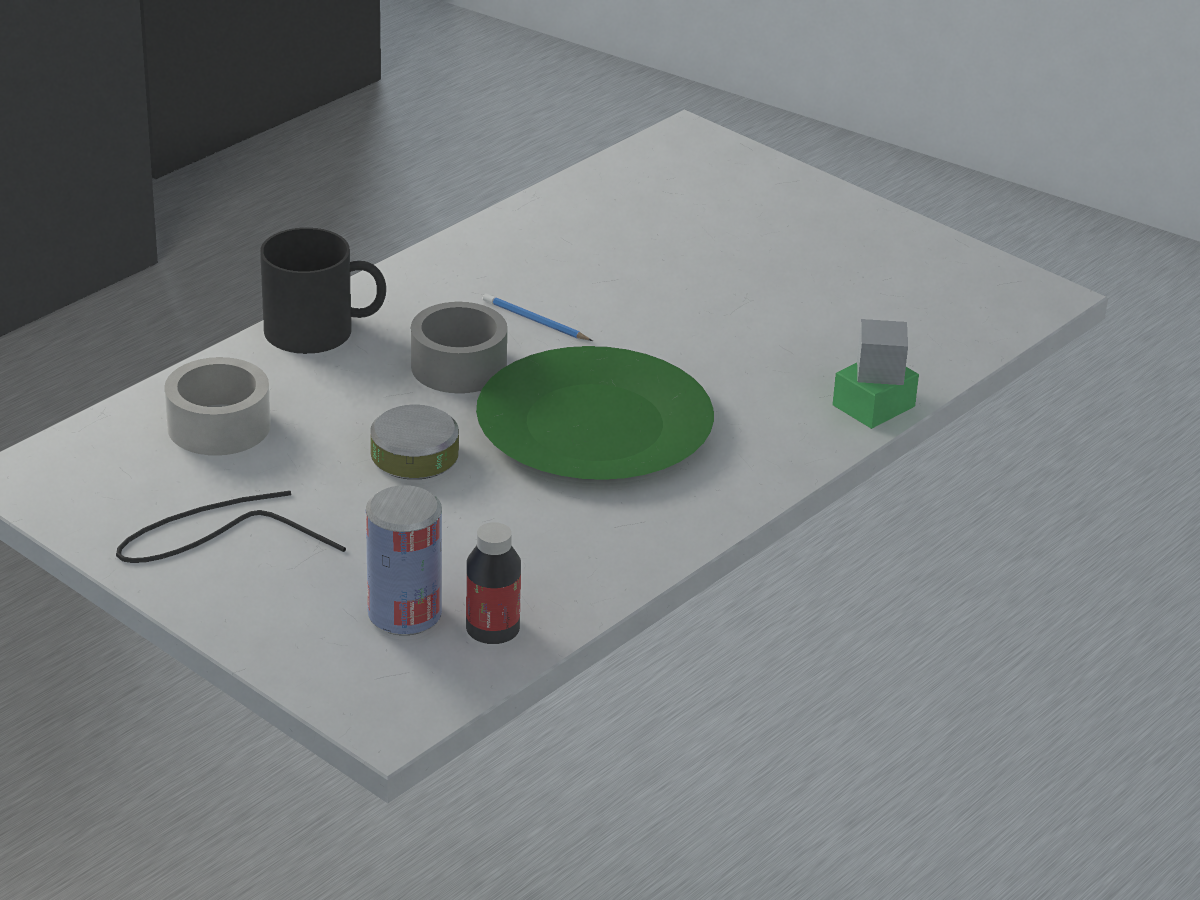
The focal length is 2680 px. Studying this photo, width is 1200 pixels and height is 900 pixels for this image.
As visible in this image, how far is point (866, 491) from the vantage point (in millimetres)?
4183

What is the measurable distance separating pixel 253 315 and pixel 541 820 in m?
1.333

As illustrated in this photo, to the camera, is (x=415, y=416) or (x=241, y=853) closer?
(x=415, y=416)

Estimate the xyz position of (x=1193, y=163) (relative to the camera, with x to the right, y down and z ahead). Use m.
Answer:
(1.062, -0.513, 4.791)

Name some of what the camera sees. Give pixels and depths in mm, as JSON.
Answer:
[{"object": "block", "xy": [882, 352], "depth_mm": 2632}, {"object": "bottle", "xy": [493, 586], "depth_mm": 2326}]

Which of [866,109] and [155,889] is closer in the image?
[155,889]

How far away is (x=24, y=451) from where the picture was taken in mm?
2579

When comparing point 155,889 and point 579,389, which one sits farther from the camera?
point 155,889

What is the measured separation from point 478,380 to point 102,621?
1.350 meters

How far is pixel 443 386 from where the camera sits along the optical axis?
8.808 ft

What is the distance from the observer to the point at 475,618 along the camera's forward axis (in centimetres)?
235.3

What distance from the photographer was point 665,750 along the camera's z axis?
12.029 ft

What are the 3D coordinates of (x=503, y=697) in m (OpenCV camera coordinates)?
(-0.083, 0.213, 2.304)

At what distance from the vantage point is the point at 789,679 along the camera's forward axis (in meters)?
3.800

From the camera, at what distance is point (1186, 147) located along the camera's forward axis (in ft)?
15.693

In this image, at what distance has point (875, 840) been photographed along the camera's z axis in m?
3.534

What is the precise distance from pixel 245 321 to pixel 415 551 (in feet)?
7.474

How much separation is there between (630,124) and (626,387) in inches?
99.22
